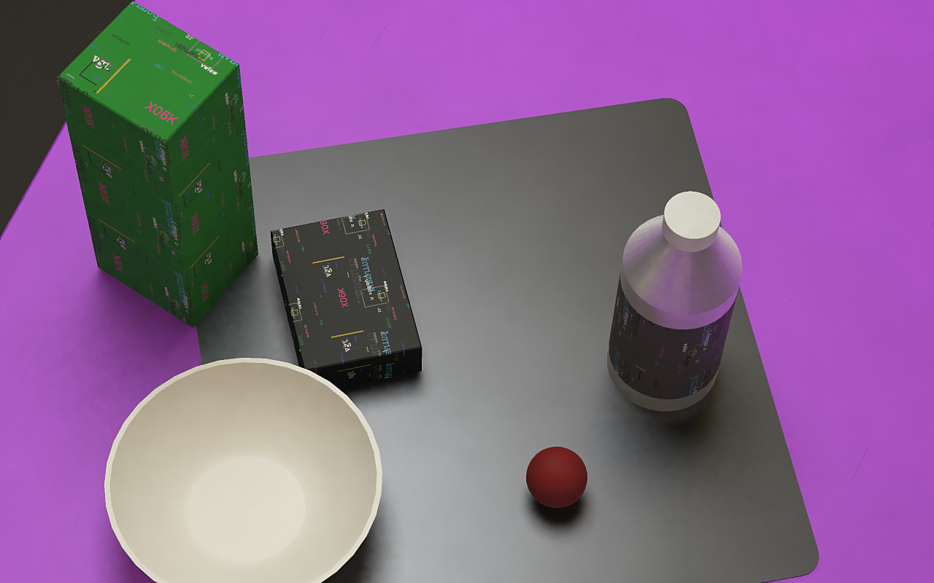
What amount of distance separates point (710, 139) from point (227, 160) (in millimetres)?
331

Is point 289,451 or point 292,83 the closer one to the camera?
point 289,451

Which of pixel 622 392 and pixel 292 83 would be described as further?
pixel 292 83

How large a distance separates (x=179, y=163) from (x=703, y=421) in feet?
1.127

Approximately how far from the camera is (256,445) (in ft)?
4.285

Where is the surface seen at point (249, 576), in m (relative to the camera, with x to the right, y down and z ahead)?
(-0.121, 0.158, 1.264)

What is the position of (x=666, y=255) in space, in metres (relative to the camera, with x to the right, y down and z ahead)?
(0.107, -0.019, 1.222)

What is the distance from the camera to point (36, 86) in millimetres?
2566

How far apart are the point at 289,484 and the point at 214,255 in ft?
0.461

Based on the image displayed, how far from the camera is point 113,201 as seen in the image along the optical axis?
1.281 meters

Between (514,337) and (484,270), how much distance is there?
49mm

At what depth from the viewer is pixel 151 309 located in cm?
135.7

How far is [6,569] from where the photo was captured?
126.9 centimetres

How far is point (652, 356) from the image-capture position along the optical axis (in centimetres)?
127.9

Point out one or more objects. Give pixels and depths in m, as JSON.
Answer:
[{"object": "bowl", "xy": [243, 476], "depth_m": 1.296}, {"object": "box", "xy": [346, 299], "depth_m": 1.329}]

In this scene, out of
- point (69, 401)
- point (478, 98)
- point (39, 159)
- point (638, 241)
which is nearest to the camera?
point (638, 241)

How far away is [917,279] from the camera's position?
1.382 metres

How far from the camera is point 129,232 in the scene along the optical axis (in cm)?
130.0
